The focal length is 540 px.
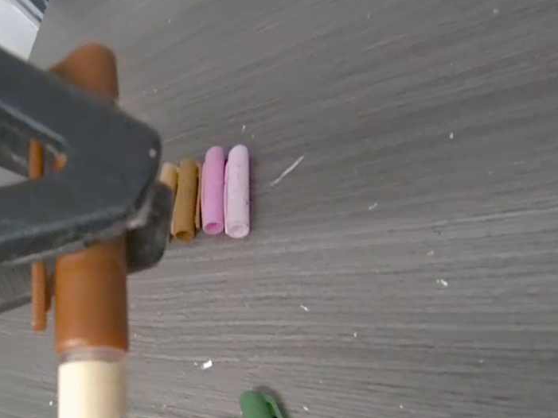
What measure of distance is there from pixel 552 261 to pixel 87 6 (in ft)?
1.87

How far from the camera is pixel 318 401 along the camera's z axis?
25.9 cm

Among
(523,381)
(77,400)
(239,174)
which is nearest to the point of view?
(77,400)

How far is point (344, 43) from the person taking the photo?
0.37 metres

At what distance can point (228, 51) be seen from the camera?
43.8 cm

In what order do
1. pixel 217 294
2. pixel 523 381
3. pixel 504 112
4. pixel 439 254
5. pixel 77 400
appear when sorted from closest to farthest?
pixel 77 400, pixel 523 381, pixel 439 254, pixel 504 112, pixel 217 294

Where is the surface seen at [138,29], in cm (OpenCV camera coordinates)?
(-13.8, -16.4, 54.0)

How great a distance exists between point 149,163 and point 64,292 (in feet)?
0.08

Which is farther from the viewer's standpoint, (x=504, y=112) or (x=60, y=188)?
(x=504, y=112)

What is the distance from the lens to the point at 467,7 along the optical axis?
0.34 meters

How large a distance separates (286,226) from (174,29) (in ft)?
0.84

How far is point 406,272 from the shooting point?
0.899ft

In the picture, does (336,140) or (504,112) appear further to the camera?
(336,140)

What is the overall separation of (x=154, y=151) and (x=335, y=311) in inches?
8.08

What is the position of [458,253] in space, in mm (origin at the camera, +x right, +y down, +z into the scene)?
(71, 21, 268)

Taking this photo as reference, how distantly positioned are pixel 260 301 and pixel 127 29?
0.36 metres

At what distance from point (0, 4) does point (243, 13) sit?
0.46 metres

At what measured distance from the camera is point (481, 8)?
1.087 ft

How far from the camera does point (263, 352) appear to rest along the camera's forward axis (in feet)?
0.94

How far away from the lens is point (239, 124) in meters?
0.39

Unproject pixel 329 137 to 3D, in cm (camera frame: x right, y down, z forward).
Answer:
(2.3, -3.5, 33.9)

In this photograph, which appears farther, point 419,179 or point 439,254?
point 419,179

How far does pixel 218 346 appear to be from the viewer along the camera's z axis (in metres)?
0.30
